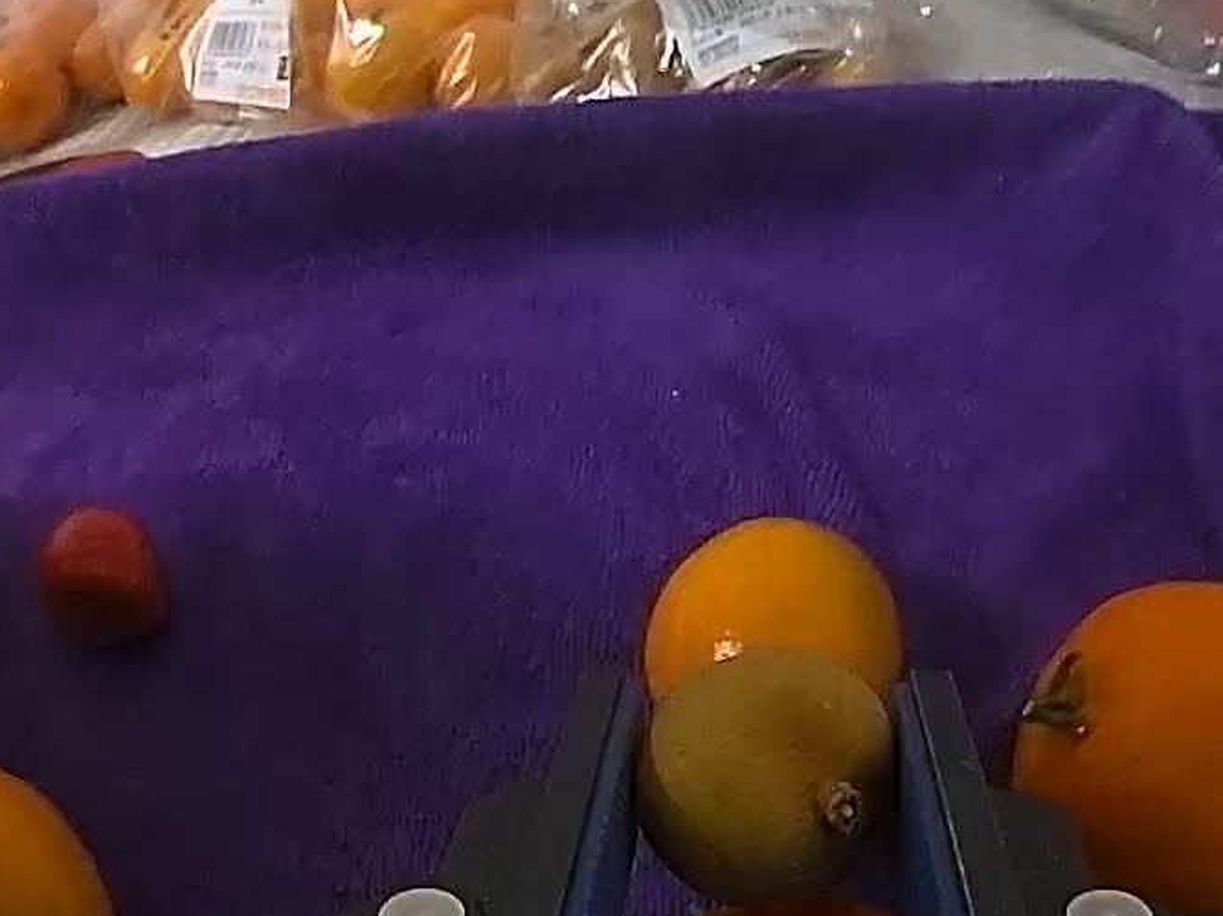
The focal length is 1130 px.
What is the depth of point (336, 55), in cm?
29.6
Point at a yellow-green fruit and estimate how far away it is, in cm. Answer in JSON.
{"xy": [768, 760], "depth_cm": 10.4}
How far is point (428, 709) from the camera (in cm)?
16.3
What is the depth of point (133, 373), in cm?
23.1
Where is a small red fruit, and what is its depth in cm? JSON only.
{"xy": [96, 562], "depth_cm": 16.3}
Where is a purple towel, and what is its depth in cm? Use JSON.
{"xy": [423, 388], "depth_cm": 21.9}
